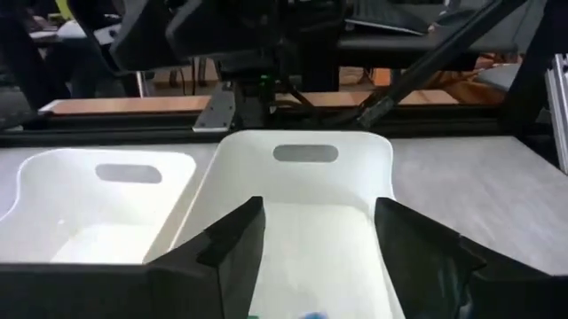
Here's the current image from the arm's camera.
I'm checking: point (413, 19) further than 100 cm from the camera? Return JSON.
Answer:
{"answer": false}
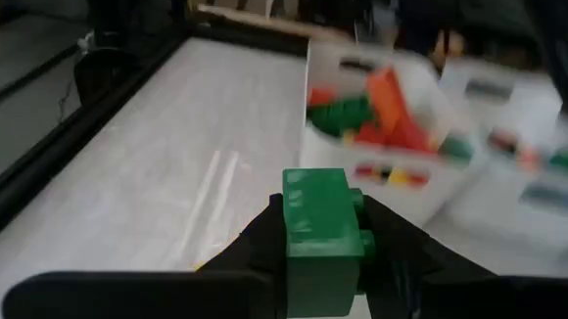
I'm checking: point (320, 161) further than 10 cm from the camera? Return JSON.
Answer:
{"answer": true}
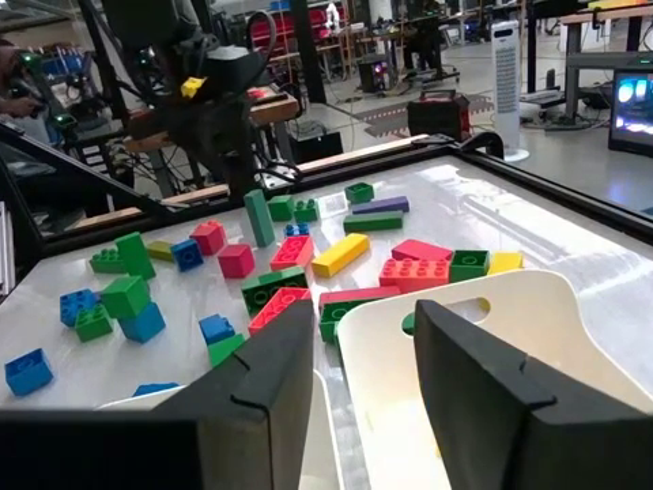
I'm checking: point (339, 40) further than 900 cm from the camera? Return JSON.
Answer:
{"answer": false}
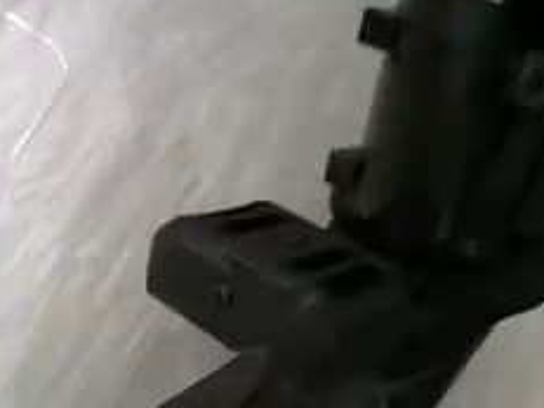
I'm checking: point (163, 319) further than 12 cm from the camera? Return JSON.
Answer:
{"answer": true}
